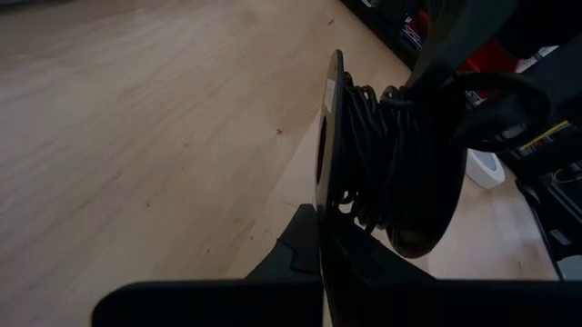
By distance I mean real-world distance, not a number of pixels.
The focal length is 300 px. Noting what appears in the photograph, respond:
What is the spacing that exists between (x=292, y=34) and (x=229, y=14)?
7.4cm

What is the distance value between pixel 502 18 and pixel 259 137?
139 millimetres

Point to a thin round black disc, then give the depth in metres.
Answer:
[333,136], 0.092 metres

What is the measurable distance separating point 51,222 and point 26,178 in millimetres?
19

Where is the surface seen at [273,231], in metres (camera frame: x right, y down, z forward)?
(-0.011, 0.035, 0.159)

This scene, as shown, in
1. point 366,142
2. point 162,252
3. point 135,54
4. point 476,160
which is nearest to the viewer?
point 366,142

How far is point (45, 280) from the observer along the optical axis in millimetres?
95

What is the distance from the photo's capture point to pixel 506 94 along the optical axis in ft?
0.25

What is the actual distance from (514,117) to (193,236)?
12.3 cm

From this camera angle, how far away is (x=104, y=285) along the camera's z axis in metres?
0.10

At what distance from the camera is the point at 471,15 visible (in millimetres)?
75

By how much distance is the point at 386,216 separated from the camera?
9.9cm

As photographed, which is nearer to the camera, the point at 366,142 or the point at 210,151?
the point at 366,142

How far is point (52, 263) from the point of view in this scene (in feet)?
0.32

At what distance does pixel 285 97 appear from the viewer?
233 mm

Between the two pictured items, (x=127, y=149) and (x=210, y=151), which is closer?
(x=127, y=149)

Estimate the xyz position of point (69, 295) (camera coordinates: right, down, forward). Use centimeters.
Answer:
(-7.4, 4.3, 9.6)

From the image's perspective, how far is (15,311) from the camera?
87 millimetres
